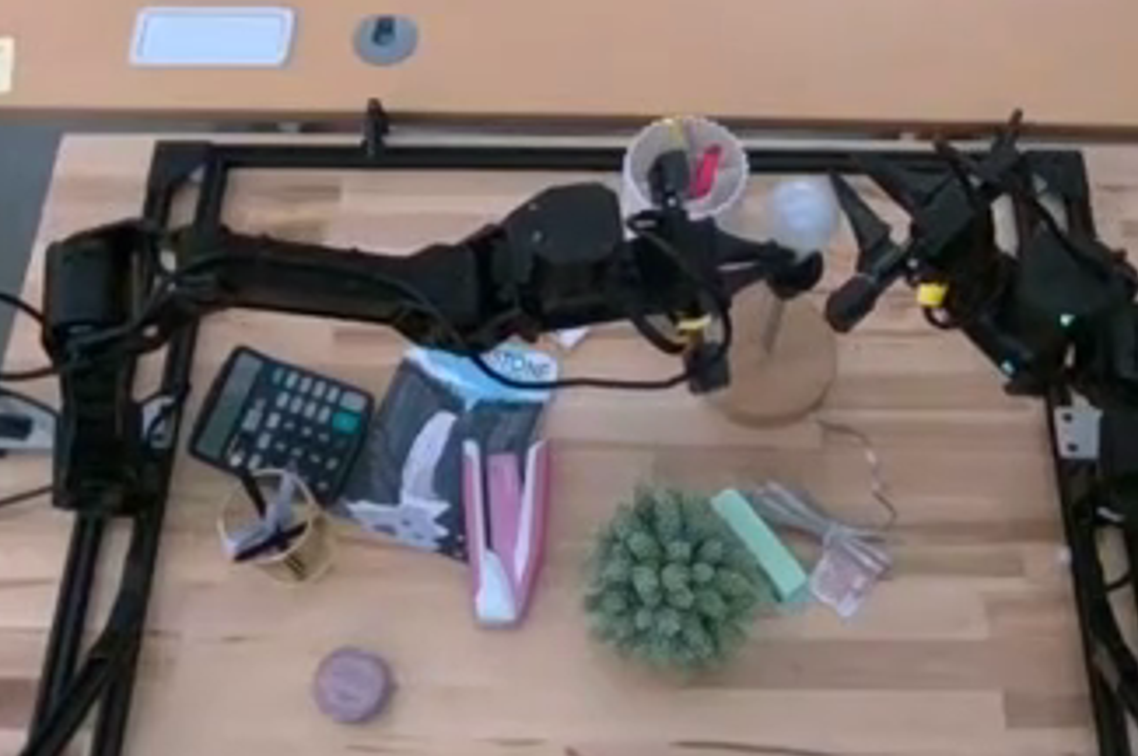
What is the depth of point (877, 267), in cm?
82.4
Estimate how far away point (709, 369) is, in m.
0.808
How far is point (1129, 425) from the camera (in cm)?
92.8
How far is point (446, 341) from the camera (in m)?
0.806
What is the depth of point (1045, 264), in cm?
71.2
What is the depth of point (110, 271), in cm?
71.9
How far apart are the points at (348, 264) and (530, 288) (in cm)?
12.4
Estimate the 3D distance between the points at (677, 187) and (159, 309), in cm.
36.6
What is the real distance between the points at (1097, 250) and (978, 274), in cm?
9.0
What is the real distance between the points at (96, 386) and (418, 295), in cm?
24.9
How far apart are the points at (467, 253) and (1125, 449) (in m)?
0.562
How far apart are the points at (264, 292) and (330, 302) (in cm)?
4.6
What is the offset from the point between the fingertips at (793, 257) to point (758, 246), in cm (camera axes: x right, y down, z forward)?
-2.9, -0.7, -1.5
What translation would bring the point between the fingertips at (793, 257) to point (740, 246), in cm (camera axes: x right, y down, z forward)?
-4.3, -0.6, -2.1
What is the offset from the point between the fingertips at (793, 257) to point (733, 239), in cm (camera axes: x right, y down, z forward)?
-4.8, -1.2, -2.2
